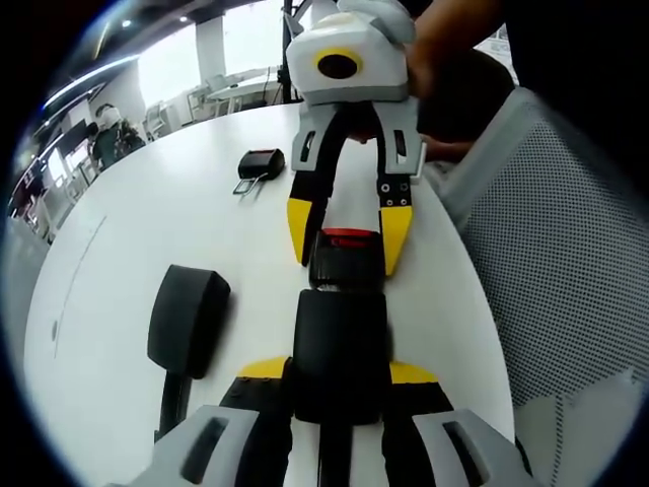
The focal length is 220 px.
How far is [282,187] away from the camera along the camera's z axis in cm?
22.9

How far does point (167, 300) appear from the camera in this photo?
113mm

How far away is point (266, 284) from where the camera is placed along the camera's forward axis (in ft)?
0.514

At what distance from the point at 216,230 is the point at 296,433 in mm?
188

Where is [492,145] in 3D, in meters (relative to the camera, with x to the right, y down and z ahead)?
(0.172, -0.124, 0.164)

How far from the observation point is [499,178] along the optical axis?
0.549 feet

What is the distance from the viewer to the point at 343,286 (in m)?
0.140

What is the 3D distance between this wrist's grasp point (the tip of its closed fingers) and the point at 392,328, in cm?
4.4

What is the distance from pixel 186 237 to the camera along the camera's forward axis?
18.5cm

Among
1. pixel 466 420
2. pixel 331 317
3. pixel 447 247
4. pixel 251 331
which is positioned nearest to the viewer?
pixel 466 420

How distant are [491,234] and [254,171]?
27.3 centimetres

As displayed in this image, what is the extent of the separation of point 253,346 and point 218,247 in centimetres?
10.0

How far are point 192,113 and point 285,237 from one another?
14.952 feet

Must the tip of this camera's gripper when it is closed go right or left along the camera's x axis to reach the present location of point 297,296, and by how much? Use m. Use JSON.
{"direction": "left", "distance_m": 0.030}

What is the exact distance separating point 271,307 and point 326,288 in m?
0.042

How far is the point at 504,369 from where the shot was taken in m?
0.112

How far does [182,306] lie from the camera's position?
0.113 meters

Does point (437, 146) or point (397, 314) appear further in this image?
point (437, 146)

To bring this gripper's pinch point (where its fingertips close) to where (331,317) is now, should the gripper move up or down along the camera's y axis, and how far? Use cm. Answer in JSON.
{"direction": "up", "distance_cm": 2.9}

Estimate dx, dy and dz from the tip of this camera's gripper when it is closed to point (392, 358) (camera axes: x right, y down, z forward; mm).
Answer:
(34, 7, 10)

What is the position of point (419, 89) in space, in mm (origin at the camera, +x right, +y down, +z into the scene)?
(67, -135, 123)

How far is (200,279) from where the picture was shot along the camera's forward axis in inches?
4.88

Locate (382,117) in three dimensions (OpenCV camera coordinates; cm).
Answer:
(3.5, -10.3, 12.9)

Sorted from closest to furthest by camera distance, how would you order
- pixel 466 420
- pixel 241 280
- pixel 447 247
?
pixel 466 420 < pixel 241 280 < pixel 447 247

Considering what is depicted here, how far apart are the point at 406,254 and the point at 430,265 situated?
0.023 metres

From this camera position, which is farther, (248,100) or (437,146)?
(248,100)

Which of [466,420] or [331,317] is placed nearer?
[466,420]
